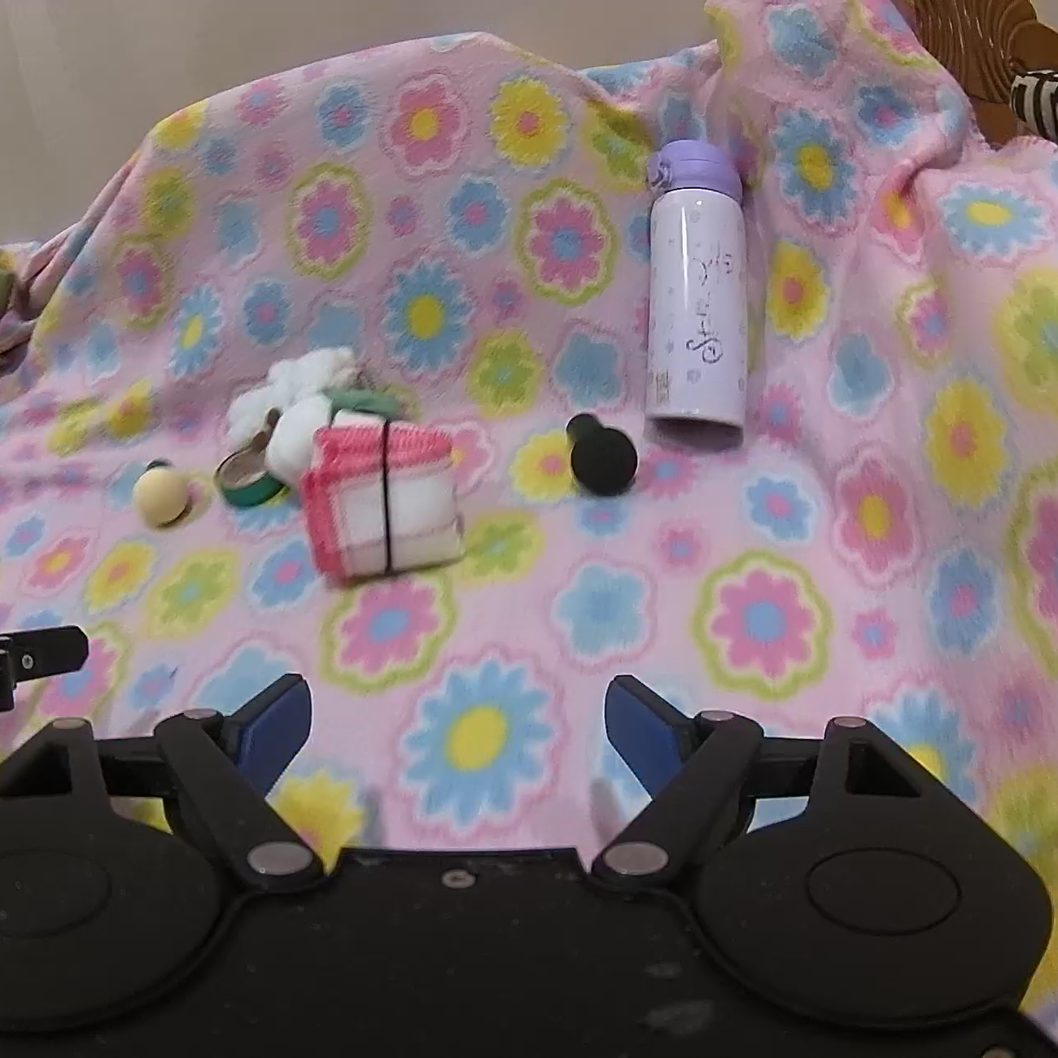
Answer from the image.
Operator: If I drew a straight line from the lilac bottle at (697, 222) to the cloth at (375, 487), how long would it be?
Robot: Around 24.6 centimeters
